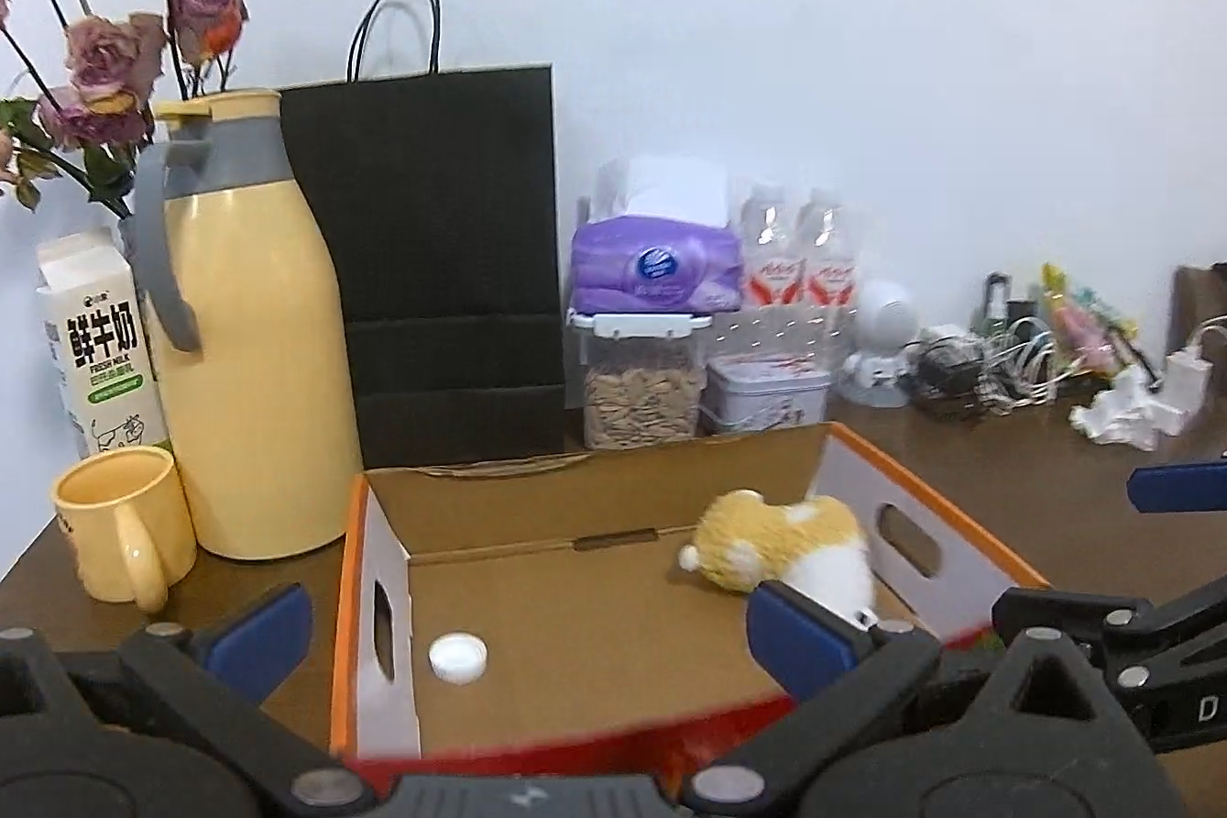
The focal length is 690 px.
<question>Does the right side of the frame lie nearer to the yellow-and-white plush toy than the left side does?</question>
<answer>yes</answer>
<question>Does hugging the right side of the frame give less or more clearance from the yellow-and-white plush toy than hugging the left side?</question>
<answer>less</answer>
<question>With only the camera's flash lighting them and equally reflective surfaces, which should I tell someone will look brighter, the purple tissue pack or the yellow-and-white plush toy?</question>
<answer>the yellow-and-white plush toy</answer>
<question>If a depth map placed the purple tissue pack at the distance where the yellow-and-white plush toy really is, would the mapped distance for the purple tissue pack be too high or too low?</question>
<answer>too low</answer>
